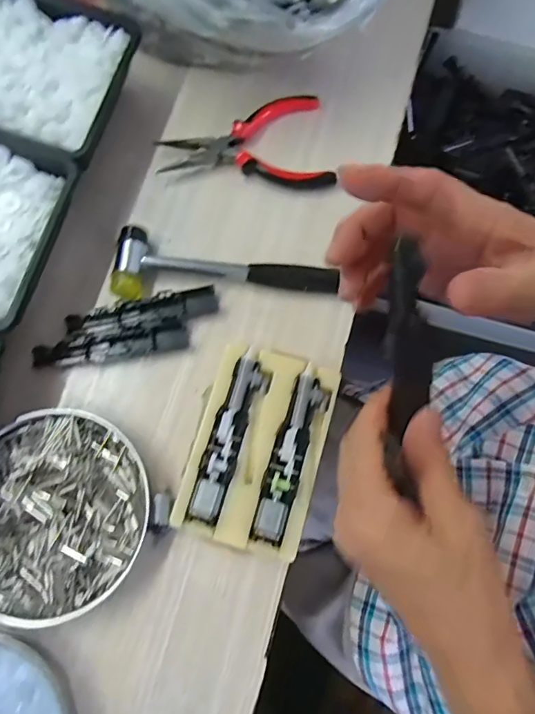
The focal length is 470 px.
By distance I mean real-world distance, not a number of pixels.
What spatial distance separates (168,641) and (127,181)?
1.213 ft

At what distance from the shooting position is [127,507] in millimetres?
326

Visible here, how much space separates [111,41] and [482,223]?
34.7 centimetres

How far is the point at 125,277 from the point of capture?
0.370 meters

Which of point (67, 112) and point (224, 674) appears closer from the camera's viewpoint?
point (224, 674)

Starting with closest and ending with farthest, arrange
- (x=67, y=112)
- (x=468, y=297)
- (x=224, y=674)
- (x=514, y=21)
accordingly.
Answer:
(x=468, y=297) → (x=224, y=674) → (x=67, y=112) → (x=514, y=21)

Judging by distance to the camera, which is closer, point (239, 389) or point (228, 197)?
point (239, 389)

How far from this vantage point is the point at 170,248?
0.401 metres

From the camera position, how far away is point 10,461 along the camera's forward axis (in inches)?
13.01

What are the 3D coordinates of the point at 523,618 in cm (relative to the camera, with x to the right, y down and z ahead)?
(16.5, 16.8, 30.0)

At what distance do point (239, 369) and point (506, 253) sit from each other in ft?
0.619

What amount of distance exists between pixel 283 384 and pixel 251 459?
0.060 meters

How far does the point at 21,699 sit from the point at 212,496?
0.551ft

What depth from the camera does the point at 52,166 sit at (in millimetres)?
361

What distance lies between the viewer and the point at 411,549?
0.689ft

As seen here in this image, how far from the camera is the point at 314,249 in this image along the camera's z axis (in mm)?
389

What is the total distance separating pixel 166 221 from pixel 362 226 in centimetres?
20.8

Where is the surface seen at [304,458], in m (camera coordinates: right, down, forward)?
(0.027, 0.072, 0.332)

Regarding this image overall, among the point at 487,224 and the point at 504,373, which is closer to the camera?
the point at 487,224

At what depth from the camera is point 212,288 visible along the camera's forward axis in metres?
0.382

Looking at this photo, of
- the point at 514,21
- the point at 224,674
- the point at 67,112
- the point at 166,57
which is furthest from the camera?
the point at 514,21

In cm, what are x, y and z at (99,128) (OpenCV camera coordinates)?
(-14.0, -19.0, 38.8)

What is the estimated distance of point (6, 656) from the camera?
296mm
